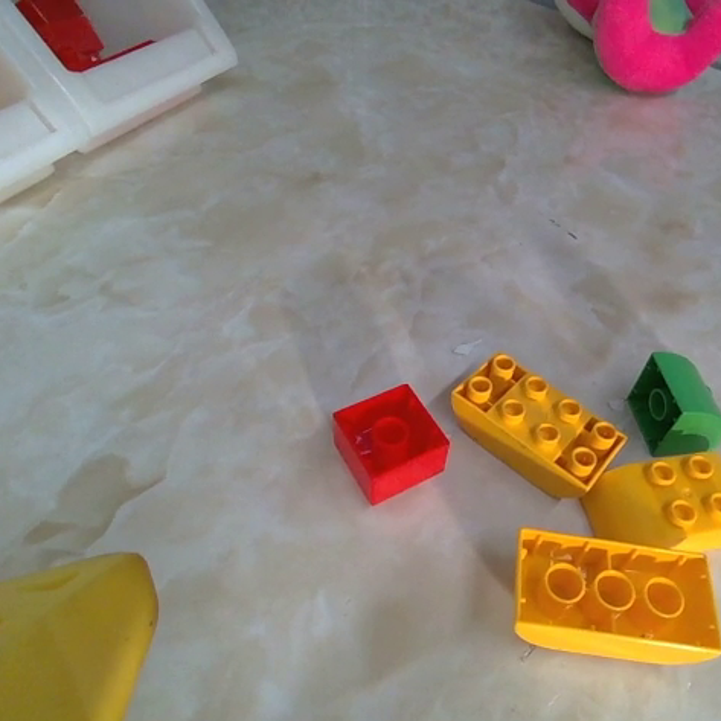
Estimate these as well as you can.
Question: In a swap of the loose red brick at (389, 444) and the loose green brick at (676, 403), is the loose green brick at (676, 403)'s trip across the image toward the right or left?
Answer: Left.

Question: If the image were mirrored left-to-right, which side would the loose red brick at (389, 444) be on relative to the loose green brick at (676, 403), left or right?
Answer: Right.

